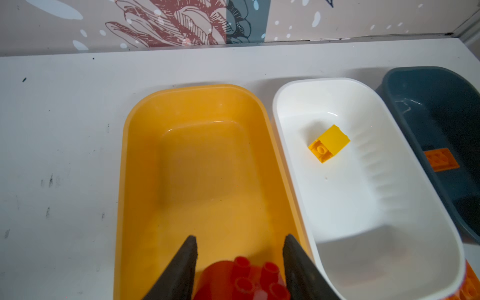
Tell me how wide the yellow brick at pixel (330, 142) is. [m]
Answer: Somewhere near 0.032m.
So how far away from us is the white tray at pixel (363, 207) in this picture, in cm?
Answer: I'd say 23.8cm.
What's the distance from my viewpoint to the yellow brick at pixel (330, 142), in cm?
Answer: 23.7cm from the camera.
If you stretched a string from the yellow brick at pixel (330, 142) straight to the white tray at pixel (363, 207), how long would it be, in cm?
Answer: Roughly 9.9cm.
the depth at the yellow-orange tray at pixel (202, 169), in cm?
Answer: Somewhere near 23.5cm.
